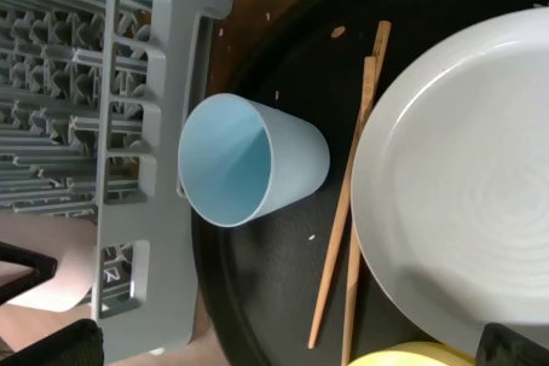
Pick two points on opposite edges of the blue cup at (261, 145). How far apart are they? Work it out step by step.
True size ≈ 9.2 cm
Edges: (180, 179), (311, 125)
Size in pixels = √((311 − 180)² + (179 − 125)²) = 142 px
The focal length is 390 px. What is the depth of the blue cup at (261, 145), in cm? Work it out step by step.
Depth = focal length × true size / size in pixels = 390 × 9.2 / 142 = 25.3 cm
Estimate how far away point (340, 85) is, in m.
0.273
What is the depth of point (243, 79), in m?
0.306
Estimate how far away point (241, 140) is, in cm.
26.4
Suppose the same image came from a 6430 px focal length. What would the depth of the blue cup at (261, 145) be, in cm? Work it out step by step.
Depth = focal length × true size / size in pixels = 6430 × 9.2 / 142 = 416.6 cm
